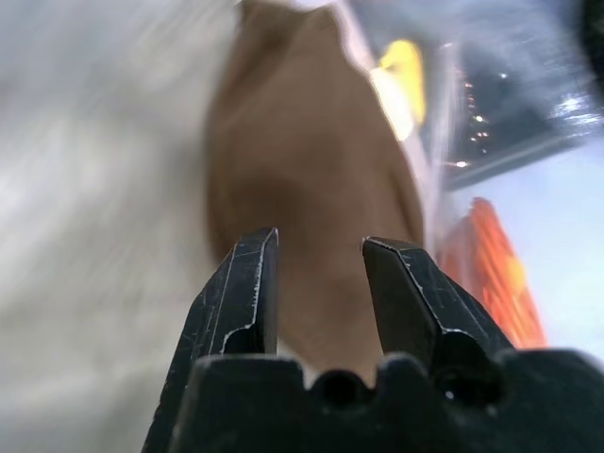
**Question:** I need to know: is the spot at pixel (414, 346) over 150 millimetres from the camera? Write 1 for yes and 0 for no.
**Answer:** 0

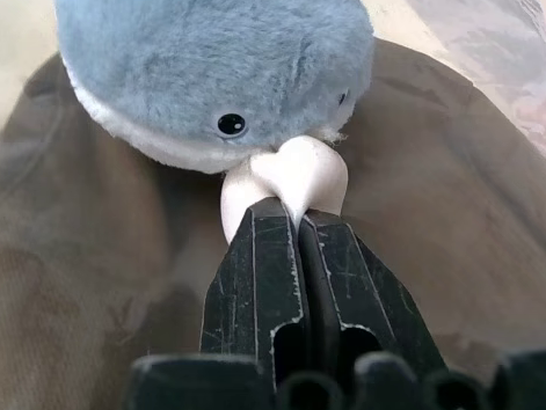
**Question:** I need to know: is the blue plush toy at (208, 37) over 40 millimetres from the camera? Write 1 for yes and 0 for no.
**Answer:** 1

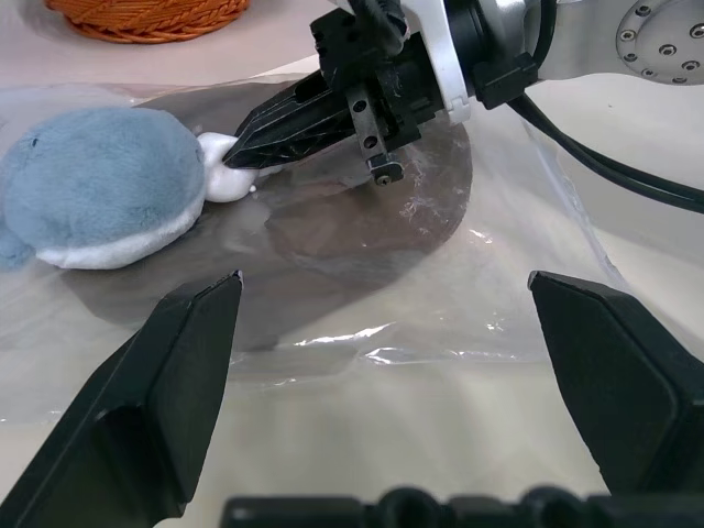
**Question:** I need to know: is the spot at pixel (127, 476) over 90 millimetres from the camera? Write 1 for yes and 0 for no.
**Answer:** 0

